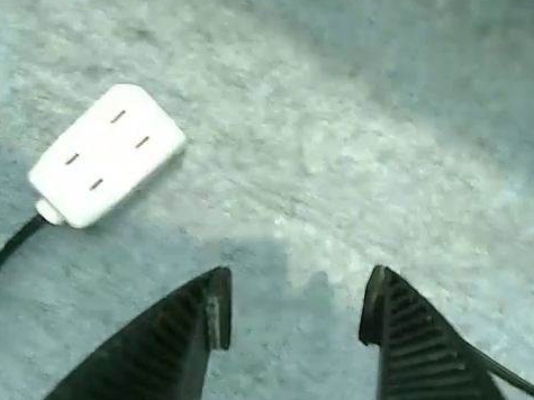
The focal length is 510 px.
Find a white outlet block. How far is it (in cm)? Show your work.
Position in the image: (107, 154)
Edge pixels: (71, 125), (130, 194)
Size in the image = √((130 - 71)² + (194 - 125)²) = 91 px
Actual size ≈ 3.0 cm
Distance from the camera = focal length · actual size / size in the image = 510 · 3.0 / 91 = 16.8 cm
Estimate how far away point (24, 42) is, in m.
0.180
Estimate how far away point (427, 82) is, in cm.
19.7
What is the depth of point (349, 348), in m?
0.233
